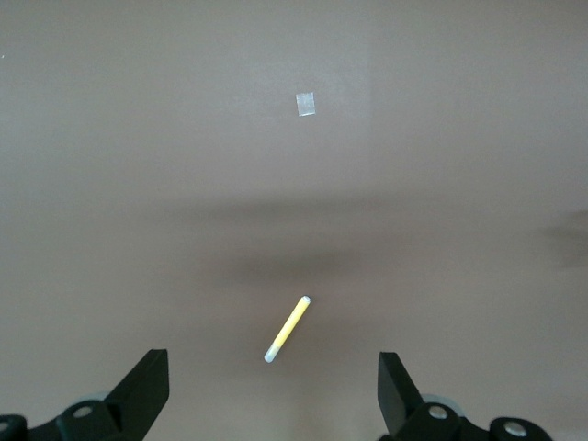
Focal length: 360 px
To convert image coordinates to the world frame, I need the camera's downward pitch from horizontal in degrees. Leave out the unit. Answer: 77
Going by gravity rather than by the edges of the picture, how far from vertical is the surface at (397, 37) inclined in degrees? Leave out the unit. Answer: 90
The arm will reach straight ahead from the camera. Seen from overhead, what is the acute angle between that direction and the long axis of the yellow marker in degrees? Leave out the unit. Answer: 29
